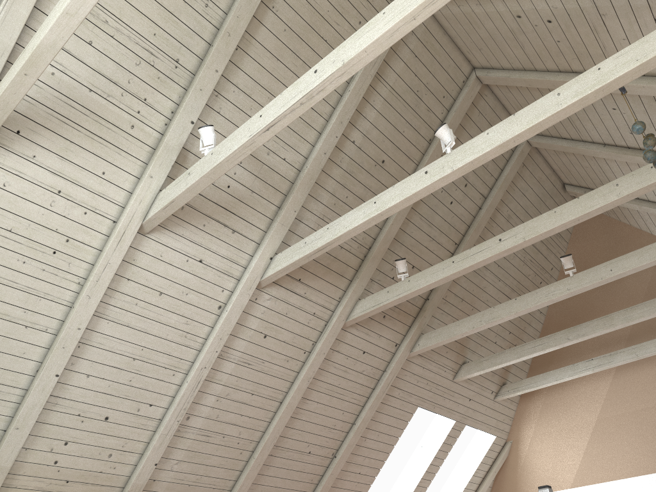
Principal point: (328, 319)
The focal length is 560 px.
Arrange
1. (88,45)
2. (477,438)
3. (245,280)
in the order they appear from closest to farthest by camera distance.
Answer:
(88,45), (245,280), (477,438)

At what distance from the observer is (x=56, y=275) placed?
6.77ft

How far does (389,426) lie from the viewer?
3600 millimetres

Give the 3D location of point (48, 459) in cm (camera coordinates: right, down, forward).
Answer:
(-116, 58, 234)

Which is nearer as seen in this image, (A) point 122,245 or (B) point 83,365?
(A) point 122,245

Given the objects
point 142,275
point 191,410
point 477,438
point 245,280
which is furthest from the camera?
point 477,438

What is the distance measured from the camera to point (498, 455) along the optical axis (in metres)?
4.60

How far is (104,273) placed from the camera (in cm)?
212

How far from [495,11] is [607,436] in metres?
3.17

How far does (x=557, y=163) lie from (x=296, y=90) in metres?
2.26

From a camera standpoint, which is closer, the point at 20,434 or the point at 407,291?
the point at 20,434

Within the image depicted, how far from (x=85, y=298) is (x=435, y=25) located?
195 centimetres

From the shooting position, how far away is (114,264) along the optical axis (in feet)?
7.00

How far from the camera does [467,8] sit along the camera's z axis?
2.37 meters

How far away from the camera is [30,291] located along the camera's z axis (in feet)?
6.68

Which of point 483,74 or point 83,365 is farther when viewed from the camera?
point 483,74

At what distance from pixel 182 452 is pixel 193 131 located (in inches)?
58.8

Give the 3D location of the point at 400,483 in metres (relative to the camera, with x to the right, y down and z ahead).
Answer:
(0.53, 1.22, 4.17)

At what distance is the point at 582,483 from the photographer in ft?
14.3

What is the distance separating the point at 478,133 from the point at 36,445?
2602mm

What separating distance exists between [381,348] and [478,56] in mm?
1588

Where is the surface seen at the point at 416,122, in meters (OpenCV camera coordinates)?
(0.43, -0.96, 2.74)

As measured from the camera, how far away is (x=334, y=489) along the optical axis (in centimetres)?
353
